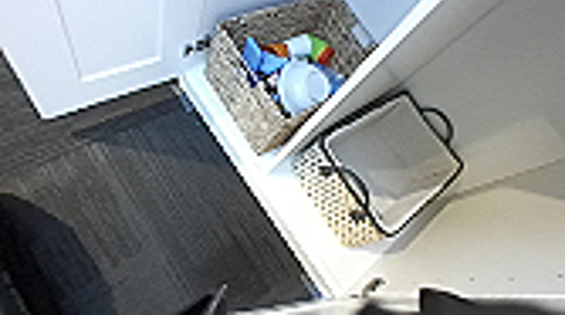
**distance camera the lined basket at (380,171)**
I'd say 92.6 cm.

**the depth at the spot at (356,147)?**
About 92.7 cm from the camera.

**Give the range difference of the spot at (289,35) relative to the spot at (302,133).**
Around 31.9 cm deeper.

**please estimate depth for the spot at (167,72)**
It's 84.1 cm away.

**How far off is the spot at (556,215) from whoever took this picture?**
54.0 cm or so.

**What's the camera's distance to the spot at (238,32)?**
That's 78.7 cm.

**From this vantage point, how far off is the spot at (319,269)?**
It's about 79.5 cm away.

